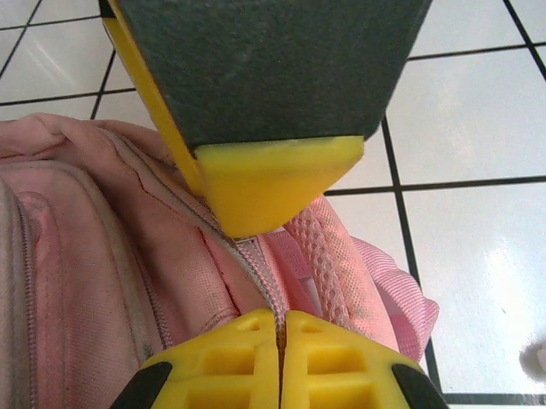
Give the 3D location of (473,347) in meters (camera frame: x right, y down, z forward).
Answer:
(0.087, 0.061, 0.144)

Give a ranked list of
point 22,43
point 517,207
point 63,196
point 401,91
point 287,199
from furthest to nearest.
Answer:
point 22,43, point 401,91, point 517,207, point 63,196, point 287,199

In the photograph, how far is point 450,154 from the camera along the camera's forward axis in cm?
18.9

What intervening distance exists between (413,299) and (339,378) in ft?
0.277

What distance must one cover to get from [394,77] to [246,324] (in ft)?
0.205

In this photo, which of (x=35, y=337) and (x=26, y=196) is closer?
(x=35, y=337)

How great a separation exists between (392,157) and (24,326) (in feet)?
0.609

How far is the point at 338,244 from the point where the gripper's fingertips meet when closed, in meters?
0.032

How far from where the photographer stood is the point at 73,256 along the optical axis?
0.424ft

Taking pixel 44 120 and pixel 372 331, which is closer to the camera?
pixel 372 331

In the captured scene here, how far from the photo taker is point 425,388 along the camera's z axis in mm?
57

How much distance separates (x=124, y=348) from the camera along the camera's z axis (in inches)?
4.16

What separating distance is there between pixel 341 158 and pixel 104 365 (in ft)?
0.323

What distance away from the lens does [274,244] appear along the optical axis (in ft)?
0.393

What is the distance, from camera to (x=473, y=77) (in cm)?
21.1

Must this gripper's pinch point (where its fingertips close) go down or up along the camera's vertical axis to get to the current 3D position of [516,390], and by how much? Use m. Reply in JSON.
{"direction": "down", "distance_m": 0.040}

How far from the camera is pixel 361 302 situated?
0.097 metres

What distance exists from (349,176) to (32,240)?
154 mm

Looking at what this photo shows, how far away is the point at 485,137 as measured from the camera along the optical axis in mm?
190

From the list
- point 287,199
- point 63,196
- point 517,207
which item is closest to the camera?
point 287,199

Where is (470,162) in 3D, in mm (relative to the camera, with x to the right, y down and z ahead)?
(110, -24, 185)

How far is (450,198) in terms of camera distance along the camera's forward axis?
6.95 inches

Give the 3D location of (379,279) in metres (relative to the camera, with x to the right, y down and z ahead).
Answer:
(0.042, 0.029, 0.133)

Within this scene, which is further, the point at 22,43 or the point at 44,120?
the point at 22,43

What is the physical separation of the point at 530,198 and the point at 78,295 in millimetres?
210

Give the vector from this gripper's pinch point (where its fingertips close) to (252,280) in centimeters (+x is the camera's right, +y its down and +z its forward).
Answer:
(-0.7, -1.2, 0.7)

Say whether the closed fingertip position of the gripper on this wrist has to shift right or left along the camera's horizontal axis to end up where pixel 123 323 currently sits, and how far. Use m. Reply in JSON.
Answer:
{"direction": "left", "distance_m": 0.050}
